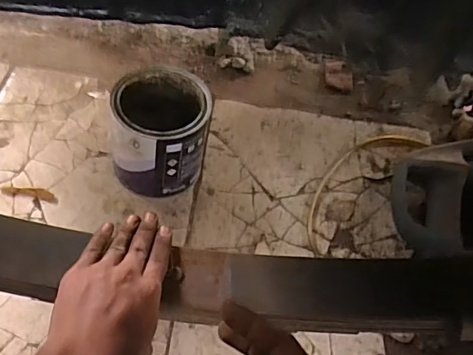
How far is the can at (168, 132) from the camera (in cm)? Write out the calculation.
Opposite edges: (164, 66), (164, 197)
True span ≈ 21.3 cm
Span in the image = 197 - 66 = 131 px
Focal length ≈ 510 px
Distance from the camera = focal length · true span / span in the image = 510 · 21.3 / 131 = 82.9 cm
